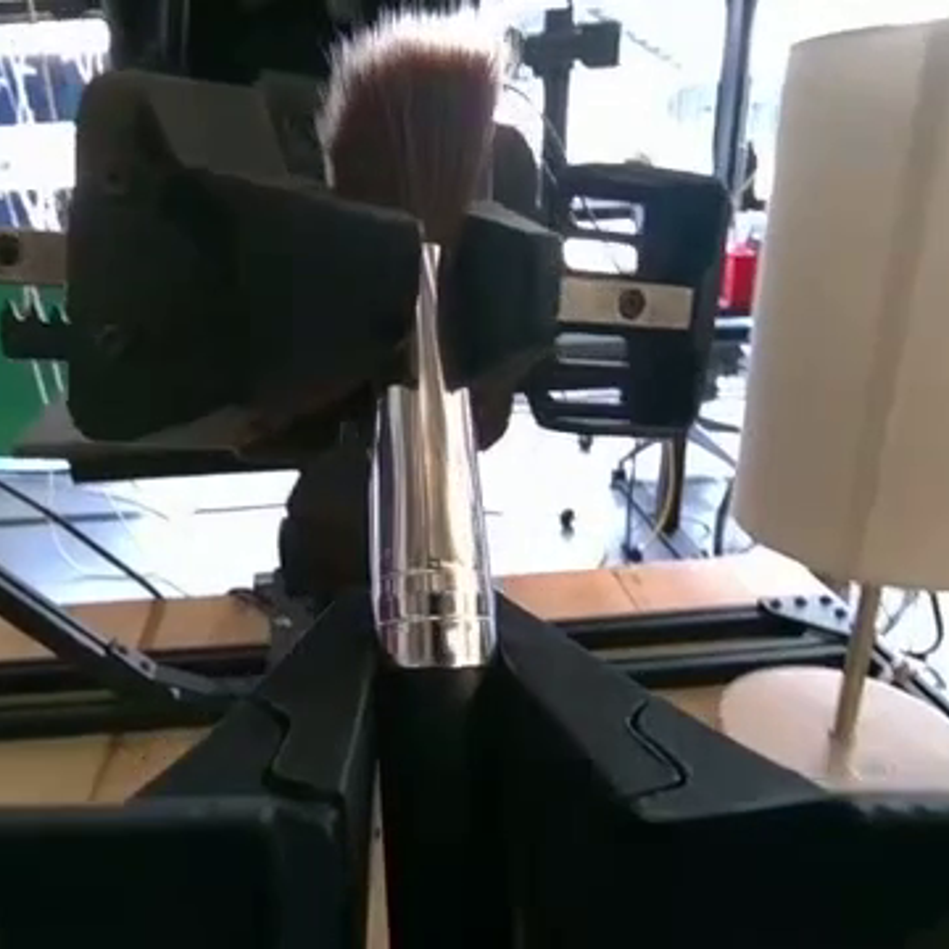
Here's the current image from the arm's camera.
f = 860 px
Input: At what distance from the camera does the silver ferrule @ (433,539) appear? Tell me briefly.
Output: The depth is 9.0cm.
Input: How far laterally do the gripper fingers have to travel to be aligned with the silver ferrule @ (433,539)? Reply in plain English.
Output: 0.2cm to the left to line up with the silver ferrule @ (433,539).
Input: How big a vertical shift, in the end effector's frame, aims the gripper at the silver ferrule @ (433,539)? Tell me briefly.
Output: Nudge it 1.8cm up.
